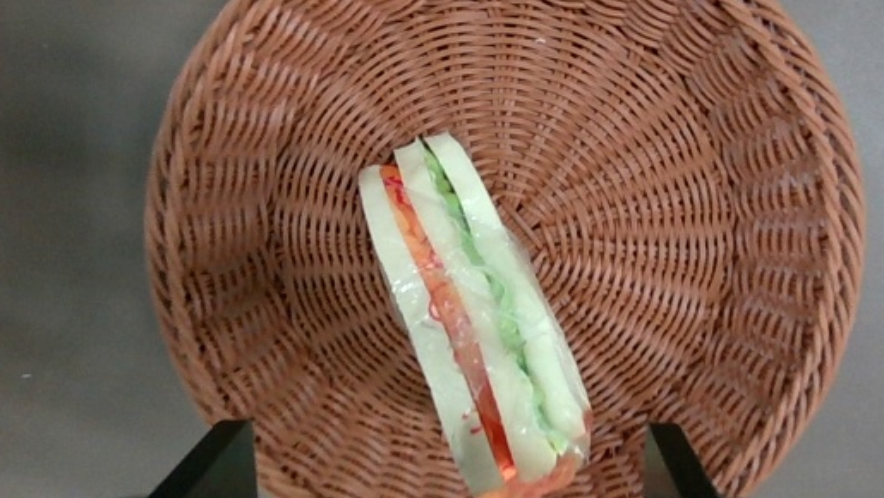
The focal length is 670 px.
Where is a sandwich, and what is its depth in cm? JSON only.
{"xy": [476, 315], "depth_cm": 23.9}
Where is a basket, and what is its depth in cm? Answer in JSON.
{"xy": [689, 143], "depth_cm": 29.7}
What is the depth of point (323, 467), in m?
0.303
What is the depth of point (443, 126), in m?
0.303
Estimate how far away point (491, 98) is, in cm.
29.9
